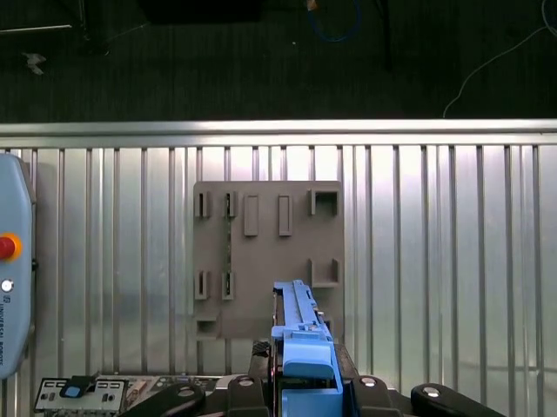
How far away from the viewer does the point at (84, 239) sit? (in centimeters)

Around 48.6 centimeters.

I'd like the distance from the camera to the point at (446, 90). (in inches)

Around 51.5 inches.

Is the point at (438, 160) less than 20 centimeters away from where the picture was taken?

Nope.

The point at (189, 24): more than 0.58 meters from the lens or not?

Yep.

